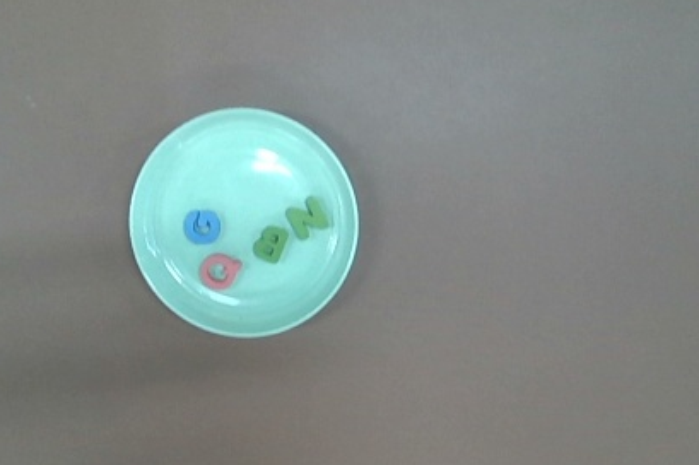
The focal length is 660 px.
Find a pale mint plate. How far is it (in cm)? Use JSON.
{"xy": [245, 206], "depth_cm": 59.4}
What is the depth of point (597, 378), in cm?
63.6
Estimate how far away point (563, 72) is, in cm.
57.8
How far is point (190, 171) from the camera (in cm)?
58.5
